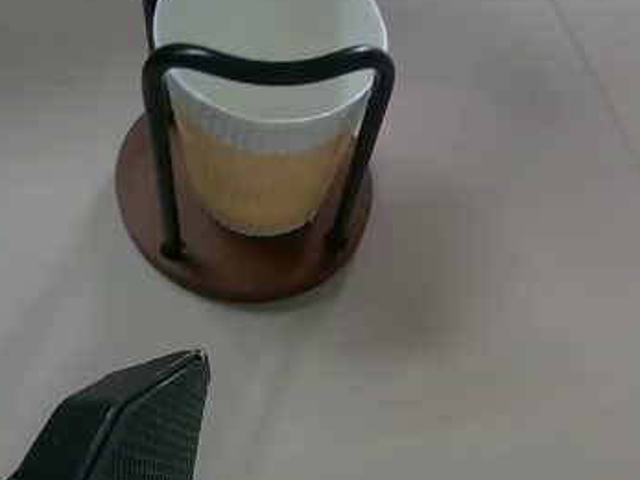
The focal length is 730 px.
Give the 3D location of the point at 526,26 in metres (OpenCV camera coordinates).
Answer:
(0.111, -0.114, 0.392)

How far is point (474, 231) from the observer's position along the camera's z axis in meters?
0.322

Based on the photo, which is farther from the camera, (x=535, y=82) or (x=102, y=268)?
(x=535, y=82)

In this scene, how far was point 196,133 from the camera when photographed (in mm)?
234

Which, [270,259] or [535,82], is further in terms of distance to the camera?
[535,82]

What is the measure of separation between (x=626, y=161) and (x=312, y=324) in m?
0.186

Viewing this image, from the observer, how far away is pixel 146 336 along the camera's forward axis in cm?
28.1

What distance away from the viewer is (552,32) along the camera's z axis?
0.394m

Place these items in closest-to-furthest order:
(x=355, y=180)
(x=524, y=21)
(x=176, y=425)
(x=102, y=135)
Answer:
1. (x=176, y=425)
2. (x=355, y=180)
3. (x=102, y=135)
4. (x=524, y=21)

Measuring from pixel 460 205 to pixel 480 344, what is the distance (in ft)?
0.219

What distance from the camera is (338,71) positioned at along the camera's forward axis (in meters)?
0.193

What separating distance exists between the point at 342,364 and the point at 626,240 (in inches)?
6.02

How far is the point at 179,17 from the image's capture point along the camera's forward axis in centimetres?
23.5

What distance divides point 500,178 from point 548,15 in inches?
4.66

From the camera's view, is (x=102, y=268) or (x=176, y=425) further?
(x=102, y=268)

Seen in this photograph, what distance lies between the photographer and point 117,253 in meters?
0.297

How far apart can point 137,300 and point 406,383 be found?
0.361 feet

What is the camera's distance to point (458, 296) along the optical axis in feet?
1.001

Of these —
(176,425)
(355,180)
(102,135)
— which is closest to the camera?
(176,425)

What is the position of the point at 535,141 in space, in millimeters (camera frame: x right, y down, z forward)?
(106, -48, 355)

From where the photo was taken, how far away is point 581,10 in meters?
0.406

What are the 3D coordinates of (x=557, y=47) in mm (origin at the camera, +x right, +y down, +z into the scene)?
(128, -103, 389)

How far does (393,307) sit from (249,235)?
0.065 meters
